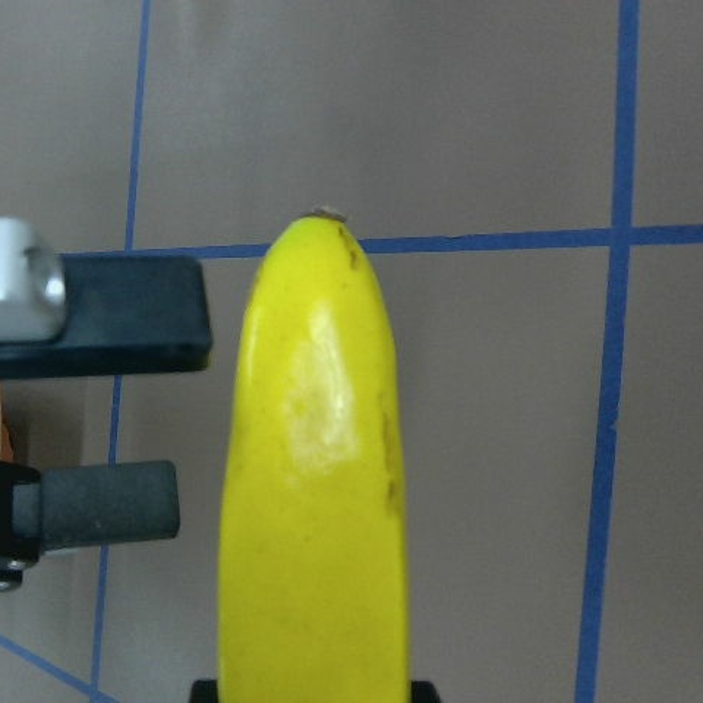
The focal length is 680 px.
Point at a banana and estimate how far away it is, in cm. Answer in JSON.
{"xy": [314, 601], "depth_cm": 12.5}
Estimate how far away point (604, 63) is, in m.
0.378
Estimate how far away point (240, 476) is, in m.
0.134
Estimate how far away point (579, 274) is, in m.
0.381
